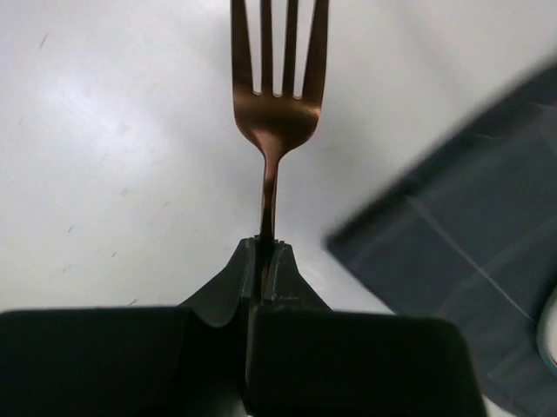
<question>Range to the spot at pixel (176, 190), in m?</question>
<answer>0.224</answer>
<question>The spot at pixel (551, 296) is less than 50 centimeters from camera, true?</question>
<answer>Yes</answer>
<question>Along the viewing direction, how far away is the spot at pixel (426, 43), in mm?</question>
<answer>193</answer>
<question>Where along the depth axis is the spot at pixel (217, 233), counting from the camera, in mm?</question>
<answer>240</answer>
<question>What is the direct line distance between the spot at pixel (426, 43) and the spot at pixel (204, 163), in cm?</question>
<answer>14.8</answer>
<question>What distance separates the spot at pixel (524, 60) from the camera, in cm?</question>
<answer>20.0</answer>
